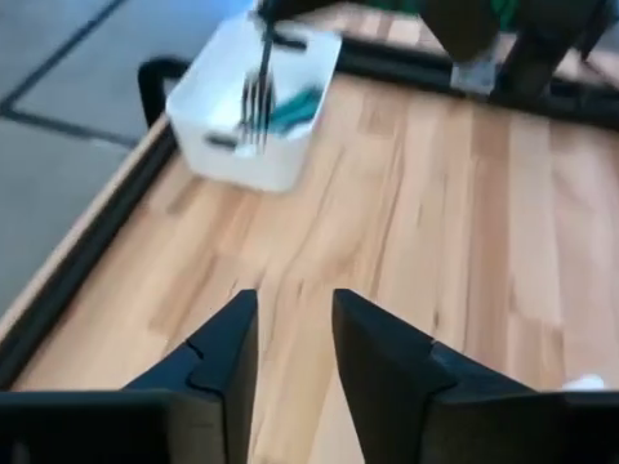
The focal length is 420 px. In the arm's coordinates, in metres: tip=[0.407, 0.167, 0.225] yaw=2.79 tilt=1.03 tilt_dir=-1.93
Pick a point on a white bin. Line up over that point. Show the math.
White bin: at (205, 97)
Going straight down, the gripper lands: below the picture
Gap right in the picture ≈ -0.067 m
Gap up in the picture ≈ 0.362 m
Picture right, in the arm's axes = (cos(yaw), sin(yaw)) = (cos(2.79), sin(2.79)) = (-0.939, 0.344)
Picture up, in the arm's axes = (-sin(yaw), cos(yaw)) = (-0.344, -0.939)
Move = gap right × picture right + gap up × picture up = -0.067 × (-0.939, 0.344) + 0.362 × (-0.344, -0.939) = (-0.062, -0.363) m
New position = tip + move = (0.407, 0.167) + (-0.062, -0.363) = (0.345, -0.196) m
Distance to move = √((-0.062)² + (-0.363)²) = 0.368 m
Lined up before the move (within 0.02 m)? 0.368 ≥ 0.02, so no
